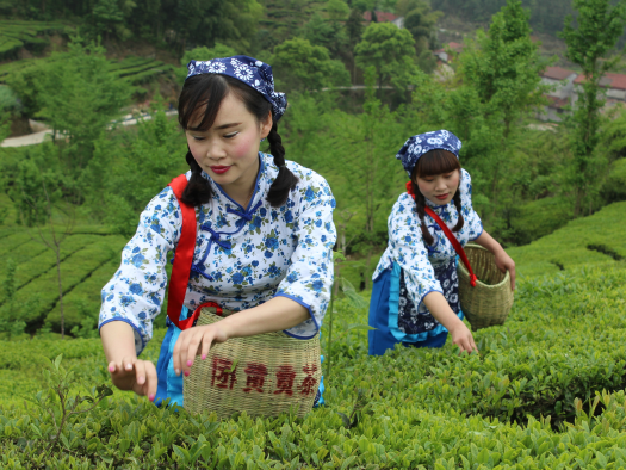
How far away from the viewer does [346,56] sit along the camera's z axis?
2078 inches

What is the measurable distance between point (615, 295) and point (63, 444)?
12.3ft

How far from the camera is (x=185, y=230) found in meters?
1.97

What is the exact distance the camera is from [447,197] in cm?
315

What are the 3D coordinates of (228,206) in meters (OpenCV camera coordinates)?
(-0.29, -0.10, 2.03)

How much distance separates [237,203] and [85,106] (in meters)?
26.3

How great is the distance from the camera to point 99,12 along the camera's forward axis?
140 ft

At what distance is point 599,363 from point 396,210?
4.05 feet

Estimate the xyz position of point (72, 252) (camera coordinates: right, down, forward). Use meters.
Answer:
(-7.74, 0.56, 19.16)

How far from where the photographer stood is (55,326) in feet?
47.4

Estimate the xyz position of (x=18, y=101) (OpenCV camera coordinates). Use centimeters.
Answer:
(-1640, -741, 3332)

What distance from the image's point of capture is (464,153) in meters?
11.7

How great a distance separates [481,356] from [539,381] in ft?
1.47

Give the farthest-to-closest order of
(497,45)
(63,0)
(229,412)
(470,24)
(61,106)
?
(470,24), (63,0), (61,106), (497,45), (229,412)

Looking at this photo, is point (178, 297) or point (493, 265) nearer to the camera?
point (178, 297)

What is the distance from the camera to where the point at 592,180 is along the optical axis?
16461 millimetres

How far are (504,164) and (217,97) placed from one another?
13629mm

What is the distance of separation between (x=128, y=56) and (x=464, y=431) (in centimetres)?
4793

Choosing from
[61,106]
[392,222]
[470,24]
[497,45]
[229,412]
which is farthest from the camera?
[470,24]

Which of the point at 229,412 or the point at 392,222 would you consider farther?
the point at 392,222

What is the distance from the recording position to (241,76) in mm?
1858

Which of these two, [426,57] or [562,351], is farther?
[426,57]

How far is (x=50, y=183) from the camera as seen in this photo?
16.8 m
